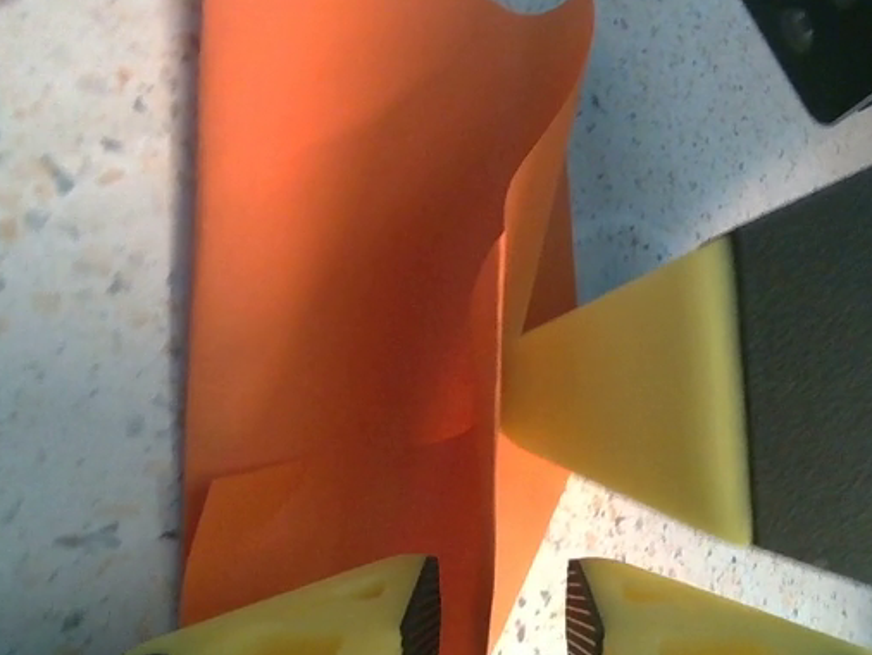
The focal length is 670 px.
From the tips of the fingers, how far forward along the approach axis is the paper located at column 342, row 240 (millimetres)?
37 millimetres
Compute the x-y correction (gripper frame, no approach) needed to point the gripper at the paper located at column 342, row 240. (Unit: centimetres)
2.7 centimetres to the left, 3.8 centimetres up
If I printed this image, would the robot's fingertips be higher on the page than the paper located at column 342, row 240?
no
